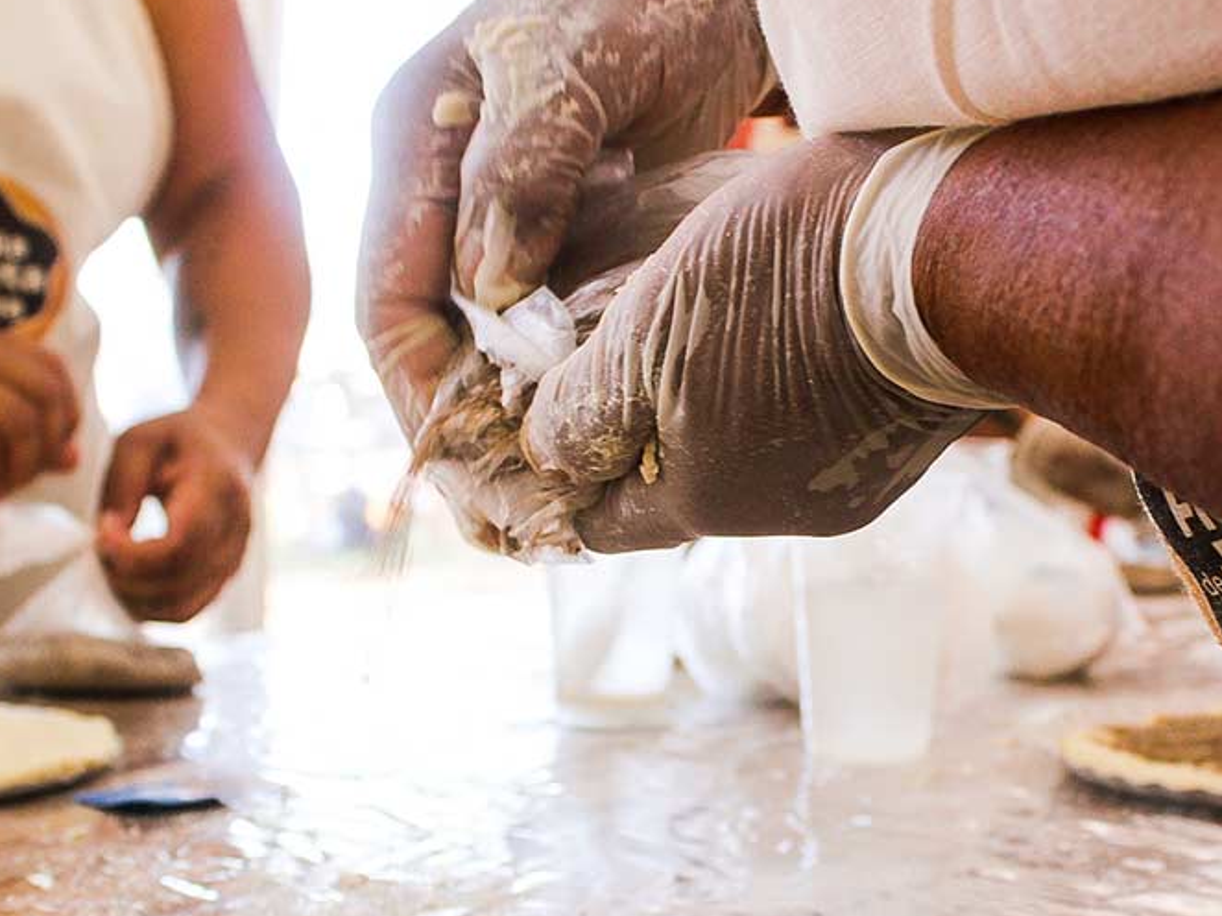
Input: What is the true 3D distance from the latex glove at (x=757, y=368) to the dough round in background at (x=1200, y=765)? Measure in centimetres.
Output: Roughly 54.5 cm.
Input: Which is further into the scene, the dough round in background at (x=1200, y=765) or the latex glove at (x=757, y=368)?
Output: The dough round in background is more distant.
